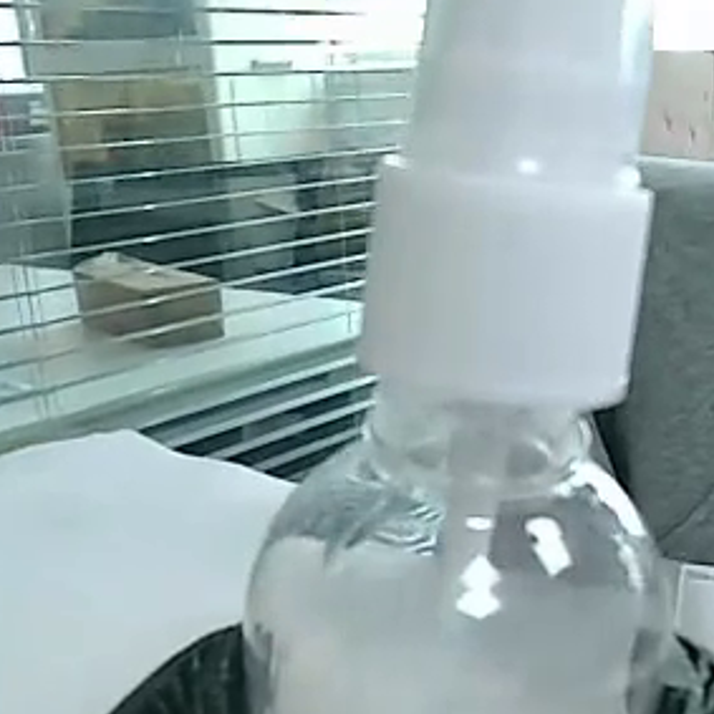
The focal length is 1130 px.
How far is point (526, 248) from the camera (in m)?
0.093
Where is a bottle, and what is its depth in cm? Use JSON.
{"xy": [460, 601], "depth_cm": 10.6}
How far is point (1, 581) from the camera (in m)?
0.589
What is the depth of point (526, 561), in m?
0.106
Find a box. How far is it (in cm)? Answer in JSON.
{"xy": [129, 298], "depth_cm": 90.1}
